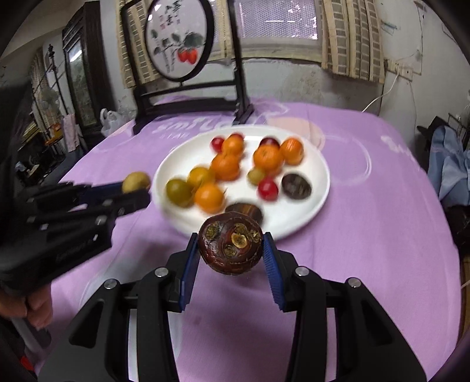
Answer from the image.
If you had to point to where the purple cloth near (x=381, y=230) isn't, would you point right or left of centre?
Left.
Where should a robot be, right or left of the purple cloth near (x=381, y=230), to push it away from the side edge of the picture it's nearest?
Right.
